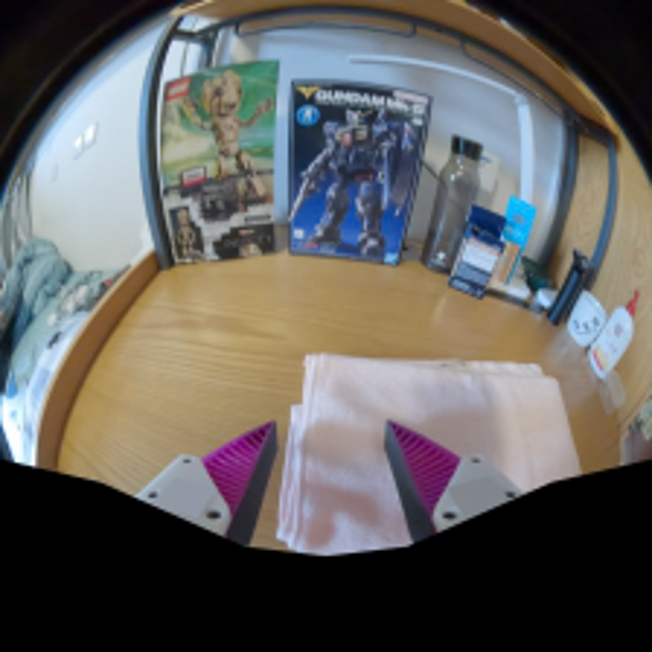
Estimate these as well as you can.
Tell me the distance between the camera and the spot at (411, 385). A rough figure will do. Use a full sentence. Seen from the camera, the spot at (411, 385) lies at a depth of 0.24 meters.
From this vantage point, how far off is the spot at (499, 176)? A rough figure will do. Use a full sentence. The distance between the lens and the spot at (499, 176) is 0.40 meters.
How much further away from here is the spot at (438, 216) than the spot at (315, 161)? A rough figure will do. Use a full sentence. Depth-wise, the spot at (438, 216) exceeds the spot at (315, 161) by 0.07 meters.
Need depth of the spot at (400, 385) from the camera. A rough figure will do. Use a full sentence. From where the picture was taken, the spot at (400, 385) is about 0.24 meters away.
